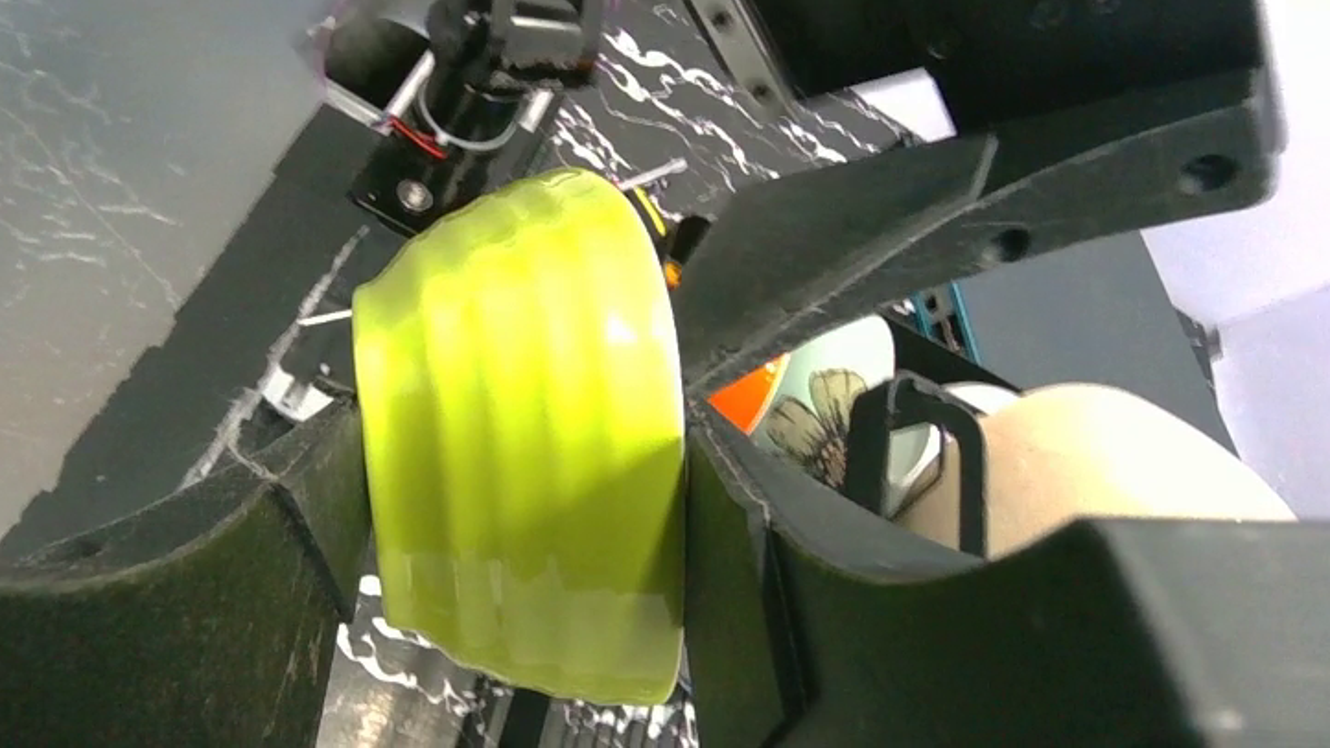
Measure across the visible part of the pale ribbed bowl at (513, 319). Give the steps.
True size ≈ 8.8 cm
Edge pixels: (501, 193), (548, 691)
Size in the image = √((548 - 501)² + (691 - 193)²) = 500 px
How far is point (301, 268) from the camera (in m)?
0.444
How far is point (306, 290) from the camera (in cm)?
44.0
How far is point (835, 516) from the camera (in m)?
0.087
